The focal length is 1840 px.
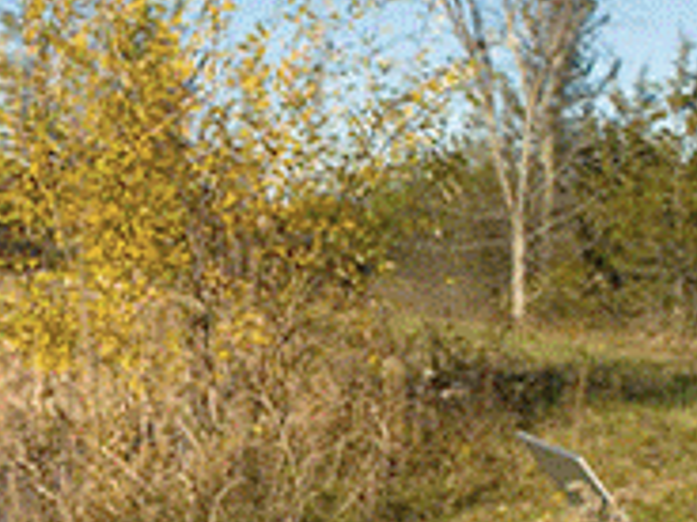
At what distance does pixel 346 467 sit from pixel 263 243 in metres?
1.19

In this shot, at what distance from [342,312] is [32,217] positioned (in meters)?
1.67

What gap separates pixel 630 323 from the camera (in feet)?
68.4

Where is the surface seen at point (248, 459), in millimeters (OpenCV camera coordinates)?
(-428, 854, 7912)

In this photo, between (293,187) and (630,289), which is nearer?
(293,187)

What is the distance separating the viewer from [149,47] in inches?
340

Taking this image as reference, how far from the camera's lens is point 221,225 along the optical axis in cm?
871

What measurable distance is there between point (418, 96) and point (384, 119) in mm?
218

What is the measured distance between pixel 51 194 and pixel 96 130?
1.21ft

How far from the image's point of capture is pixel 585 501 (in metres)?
3.38

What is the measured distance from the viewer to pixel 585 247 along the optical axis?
23544 millimetres

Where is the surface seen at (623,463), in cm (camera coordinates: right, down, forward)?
(133, 100, 936)

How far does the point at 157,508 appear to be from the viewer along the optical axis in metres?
6.90

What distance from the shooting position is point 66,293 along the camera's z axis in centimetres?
869

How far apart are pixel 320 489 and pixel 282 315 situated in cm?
119

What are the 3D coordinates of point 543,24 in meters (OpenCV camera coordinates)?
(2.42, -2.99, 24.10)

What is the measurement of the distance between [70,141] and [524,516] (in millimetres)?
2711

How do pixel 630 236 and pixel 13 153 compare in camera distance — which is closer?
pixel 13 153

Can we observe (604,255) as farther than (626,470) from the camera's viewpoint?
Yes

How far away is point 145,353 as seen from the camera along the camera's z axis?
27.7 feet

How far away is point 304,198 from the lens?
8937 millimetres
